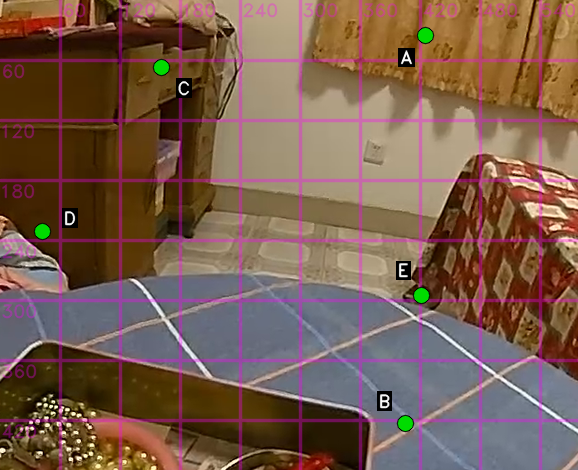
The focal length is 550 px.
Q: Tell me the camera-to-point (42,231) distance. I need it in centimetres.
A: 123
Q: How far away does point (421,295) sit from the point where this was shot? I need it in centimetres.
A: 173
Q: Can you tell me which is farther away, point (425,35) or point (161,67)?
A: point (425,35)
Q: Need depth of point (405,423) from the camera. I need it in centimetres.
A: 33
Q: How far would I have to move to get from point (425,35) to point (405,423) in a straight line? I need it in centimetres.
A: 199
